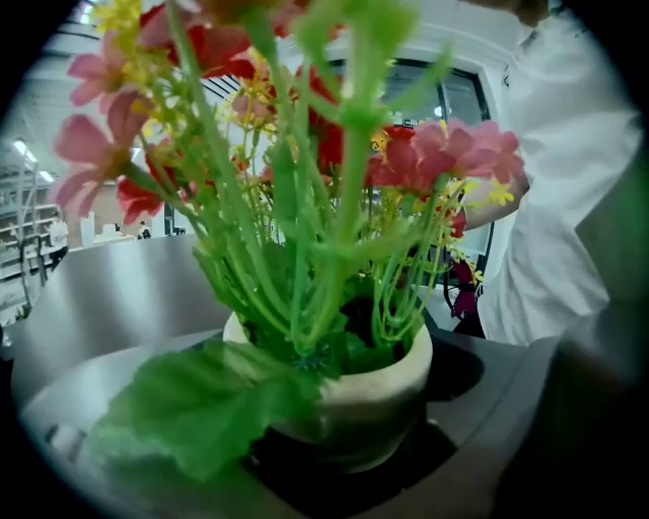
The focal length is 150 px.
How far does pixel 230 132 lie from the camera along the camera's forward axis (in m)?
2.10
